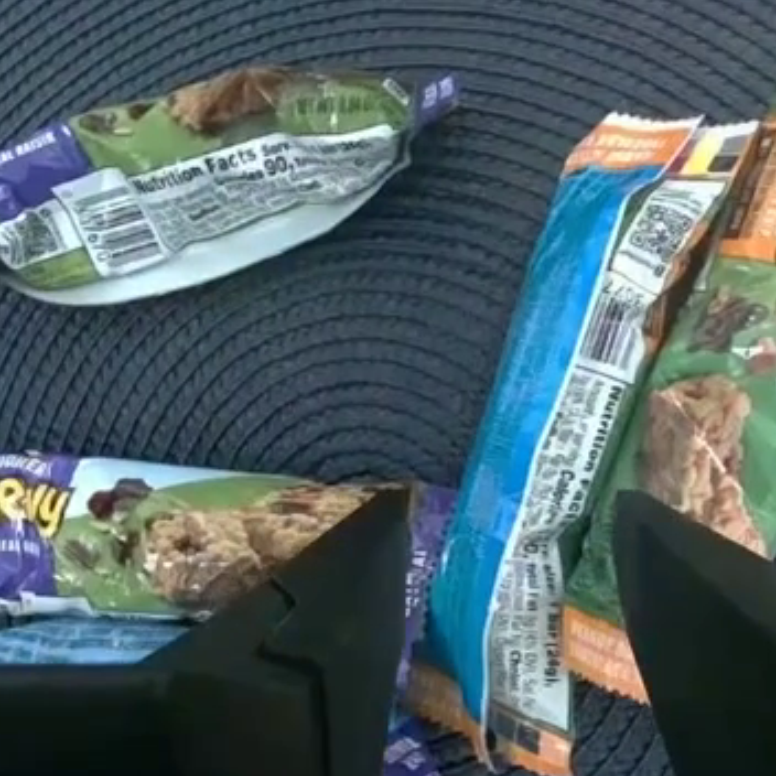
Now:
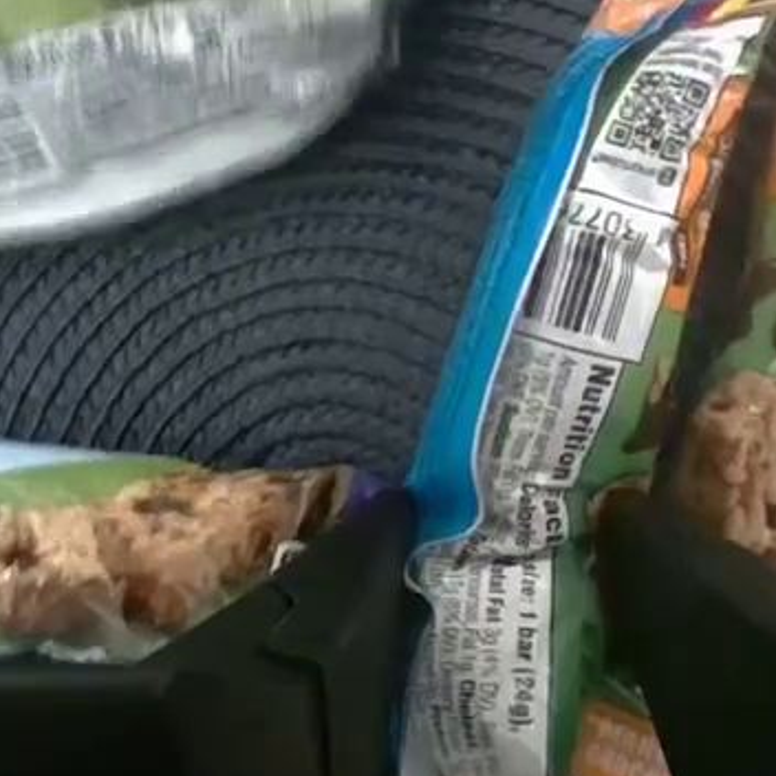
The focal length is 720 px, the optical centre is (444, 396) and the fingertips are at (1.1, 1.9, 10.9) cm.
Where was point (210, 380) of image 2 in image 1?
[276, 411]
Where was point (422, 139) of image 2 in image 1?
[430, 237]
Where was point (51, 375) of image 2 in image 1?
[157, 408]
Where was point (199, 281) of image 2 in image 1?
[268, 338]
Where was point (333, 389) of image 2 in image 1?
[367, 417]
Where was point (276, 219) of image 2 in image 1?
[324, 294]
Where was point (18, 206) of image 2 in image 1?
[135, 281]
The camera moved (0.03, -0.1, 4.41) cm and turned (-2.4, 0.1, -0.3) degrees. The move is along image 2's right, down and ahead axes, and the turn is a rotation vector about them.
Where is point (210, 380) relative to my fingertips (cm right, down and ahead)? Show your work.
Same point in image 1: (276, 411)
Lens distortion: small
With the camera's turn undone = (276, 411) rotated by (2.4, -0.1, 0.3) degrees = (275, 380)
Shift in x = 275 − 210 = 65 px
Pixels from centre = 275 − 444 = -169 px
Depth = (focal length × move right − pixels from centre × move ahead) / shift = (720 × 0.03 − (-169) × 4.41) / 65 = (21.6 − (-745.29)) / 65 = 766.89 / 65 = 11.8 cm
Right of the camera = (x − centre x) × depth / focal length = (210 − 444) × 11.8 / 720 = -3.8 cm
Down from the camera = (y − centre y) × depth / focal length = (380 − 396) × 11.8 / 720 = -0.3 cm
Offset = (right, down, depth) − fingertips = (-3.8, -0.3, 11.8) − (1.1, 1.9, 10.9) = (-4.9, -2.2, 0.9) cm
Would the fingertips close on that exact spot? no
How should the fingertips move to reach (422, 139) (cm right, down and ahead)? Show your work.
Same point in image 1: (430, 237)
Lens distortion: small
With the camera's turn undone = (430, 237) rotated by (2.4, -0.1, 0.3) degrees = (430, 205)
Shift in y = 205 − 139 = 66 px
Pixels from centre = 205 − 396 = -191 px
Depth = (focal length × move down − pixels from centre × move ahead) / shift = (720 × (-0.1) − (-191) × 4.41) / 66 = (-72 − (-842.31)) / 66 = 770.31 / 66 = 11.7 cm
Right of the camera = (x − centre x) × depth / focal length = (422 − 444) × 11.7 / 720 = -0.4 cm
Down from the camera = (y − centre y) × depth / focal length = (139 − 396) × 11.7 / 720 = -4.2 cm
Offset = (right, down, depth) − fingertips = (-0.4, -4.2, 11.7) − (1.1, 1.9, 10.9) = (-1.5, -6.1, 0.8) cm
Would the fingertips close on that exact spot? no
